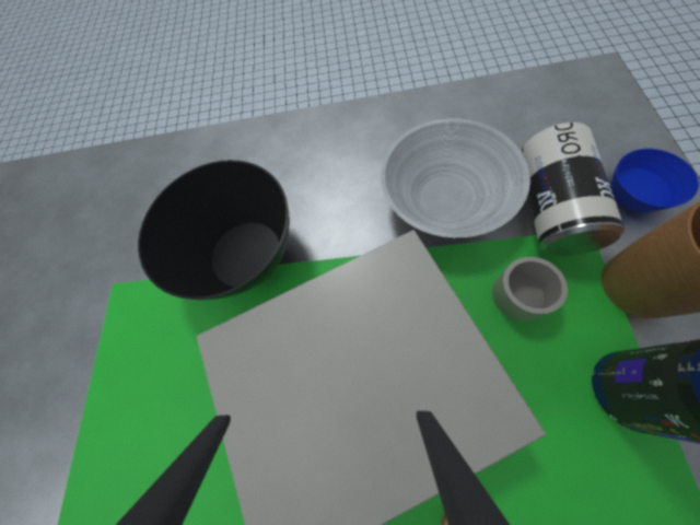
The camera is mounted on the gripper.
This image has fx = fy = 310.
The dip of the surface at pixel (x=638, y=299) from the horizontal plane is 86°.
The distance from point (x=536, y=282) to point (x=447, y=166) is 16.2 cm.
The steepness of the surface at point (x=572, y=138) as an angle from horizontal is 3°.
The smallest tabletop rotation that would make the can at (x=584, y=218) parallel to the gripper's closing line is 88°.
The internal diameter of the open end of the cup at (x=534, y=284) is 4.5 cm.
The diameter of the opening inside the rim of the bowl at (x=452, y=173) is 14.0 cm.
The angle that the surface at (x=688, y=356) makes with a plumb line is 0°.
